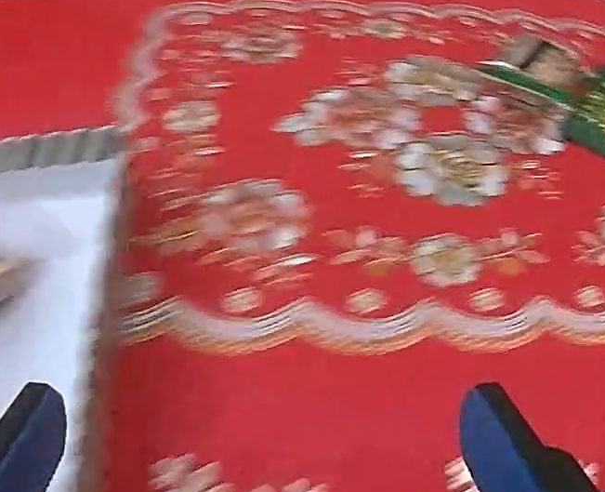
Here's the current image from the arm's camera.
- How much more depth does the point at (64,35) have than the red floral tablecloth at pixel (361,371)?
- 15.3 centimeters.
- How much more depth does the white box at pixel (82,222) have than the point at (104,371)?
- 5.8 centimeters.
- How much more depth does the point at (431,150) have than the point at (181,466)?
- 10.4 centimeters.
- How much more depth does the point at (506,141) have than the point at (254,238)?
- 4.7 centimeters.
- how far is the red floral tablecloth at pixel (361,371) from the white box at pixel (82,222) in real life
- 13.9 centimeters.
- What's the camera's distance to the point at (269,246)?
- 24.4 centimeters.
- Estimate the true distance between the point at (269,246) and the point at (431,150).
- 10.4 centimeters.
